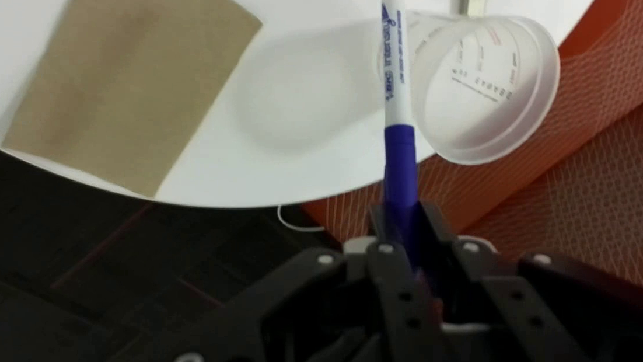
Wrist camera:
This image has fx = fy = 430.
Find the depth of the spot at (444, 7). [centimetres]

About 34.1 cm

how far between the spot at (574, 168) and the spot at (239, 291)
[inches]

About 39.0 in

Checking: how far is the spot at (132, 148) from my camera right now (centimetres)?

About 32.3 cm

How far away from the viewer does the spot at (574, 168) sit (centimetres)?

About 80.6 cm

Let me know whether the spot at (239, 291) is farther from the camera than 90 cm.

Yes

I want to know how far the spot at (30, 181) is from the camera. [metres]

About 1.005 m

